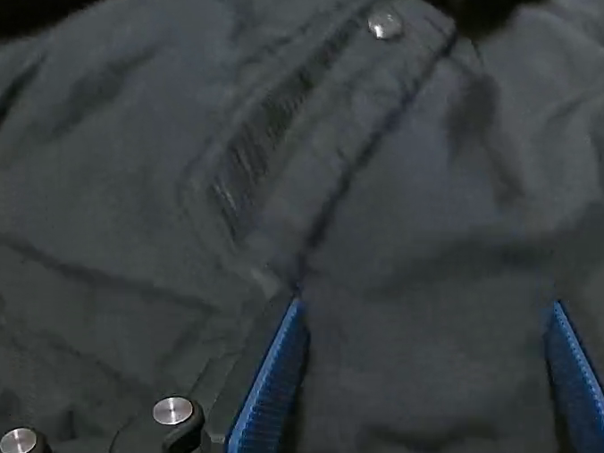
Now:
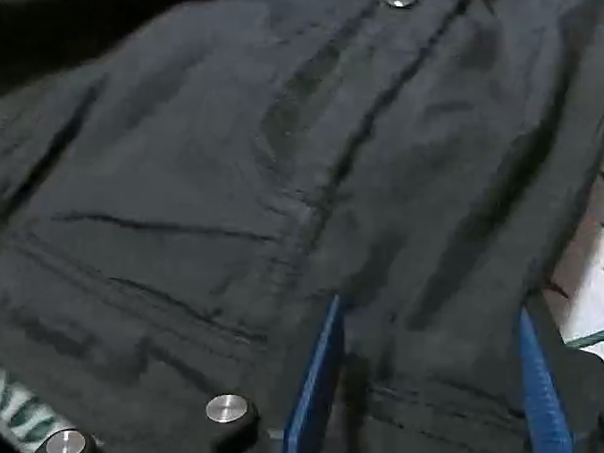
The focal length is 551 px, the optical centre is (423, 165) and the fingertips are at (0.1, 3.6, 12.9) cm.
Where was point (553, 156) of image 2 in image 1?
[549, 247]
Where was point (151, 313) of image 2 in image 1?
[76, 375]
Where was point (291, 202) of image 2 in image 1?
[252, 269]
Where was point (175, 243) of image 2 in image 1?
[106, 294]
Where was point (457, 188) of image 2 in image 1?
[450, 280]
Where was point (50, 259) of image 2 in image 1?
out of view
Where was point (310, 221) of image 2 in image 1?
[274, 299]
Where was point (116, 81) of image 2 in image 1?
[50, 71]
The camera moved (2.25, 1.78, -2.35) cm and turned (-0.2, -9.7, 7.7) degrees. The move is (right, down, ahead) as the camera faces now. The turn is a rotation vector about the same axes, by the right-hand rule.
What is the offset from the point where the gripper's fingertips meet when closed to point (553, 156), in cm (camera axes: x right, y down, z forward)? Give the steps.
In image 1: (549, 247)
Lens distortion: small
With the camera's turn undone = (549, 247) rotated by (0.2, 9.7, -7.7) degrees = (662, 225)
Parallax in x = 662 − 553 = 109 px
Pixels from centre = 662 − 423 = 239 px
Depth = (focal length × move right − pixels from centre × move ahead) / parallax = (551 × 2.25 − 239 × (-2.35)) / 109 = (1239.75 − (-561.65)) / 109 = 1801.4 / 109 = 16.5 cm
Right of the camera = (x − centre x) × depth / focal length = (553 − 423) × 16.5 / 551 = 3.9 cm
Down from the camera = (y − centre y) × depth / focal length = (156 − 165) × 16.5 / 551 = -0.3 cm
From the fingertips = (right, down, depth) − fingertips = (3.9, -0.3, 16.5) − (0.1, 3.6, 12.9) = (3.8, -3.9, 3.6) cm
Would the fingertips close on that exact spot? no
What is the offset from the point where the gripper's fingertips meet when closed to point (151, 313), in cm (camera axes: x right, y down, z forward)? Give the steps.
In image 1: (76, 375)
Lens distortion: too large to triangulate
Estimated depth ≈ 14.2 cm
Right of the camera ≈ -7.9 cm
Down from the camera ≈ 4.3 cm
From the fingertips = (right, down, depth) − fingertips = (-7.9, 4.3, 14.2) − (0.1, 3.6, 12.9) = (-8.0, 0.7, 1.3) cm
Would the fingertips close on that exact spot? no
